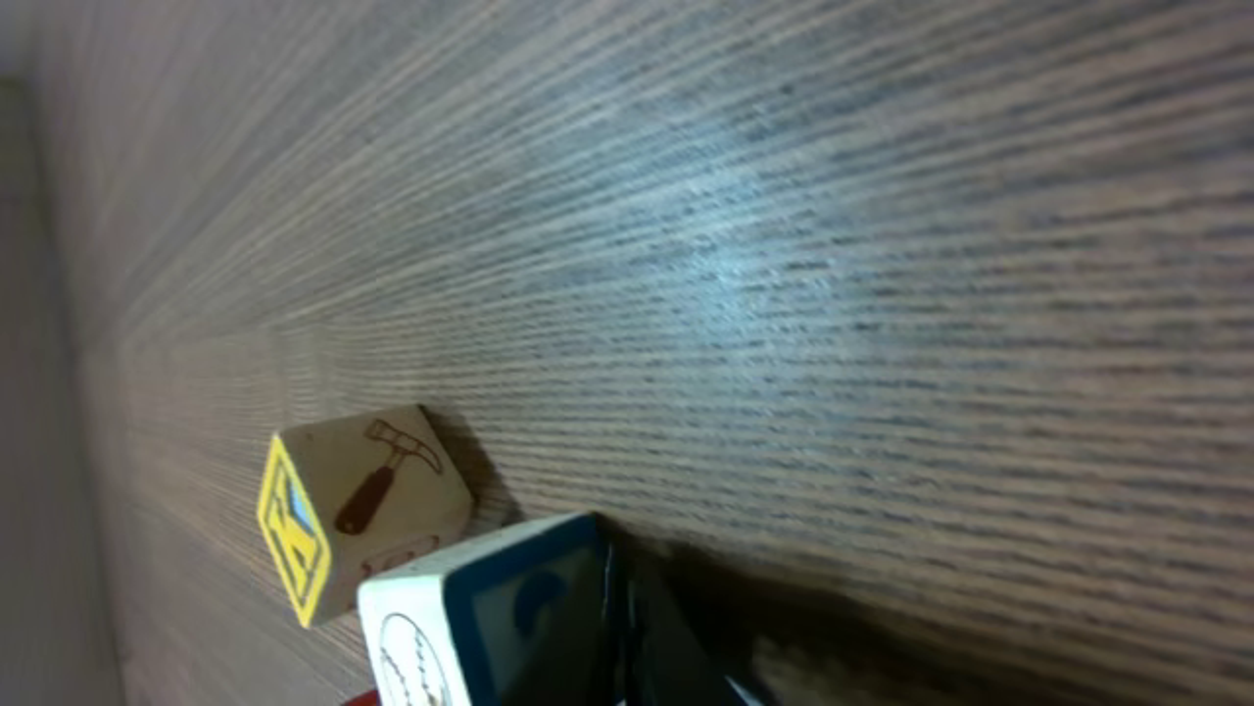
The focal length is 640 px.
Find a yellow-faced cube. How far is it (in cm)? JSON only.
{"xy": [363, 503], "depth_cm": 11.8}
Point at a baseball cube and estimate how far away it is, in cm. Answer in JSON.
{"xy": [481, 616], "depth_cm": 8.3}
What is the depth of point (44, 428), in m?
0.598
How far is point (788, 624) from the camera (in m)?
0.082
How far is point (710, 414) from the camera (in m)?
0.087
